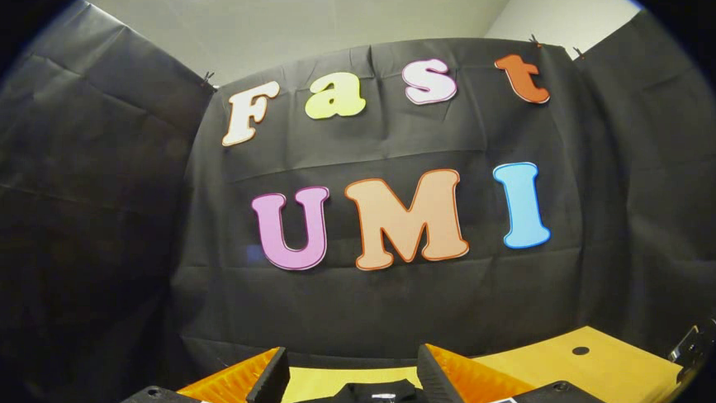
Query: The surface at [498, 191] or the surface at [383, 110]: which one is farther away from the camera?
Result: surface at [383, 110]
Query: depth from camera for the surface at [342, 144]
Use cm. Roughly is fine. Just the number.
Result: 83
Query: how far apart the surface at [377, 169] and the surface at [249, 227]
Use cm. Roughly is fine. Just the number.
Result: 49
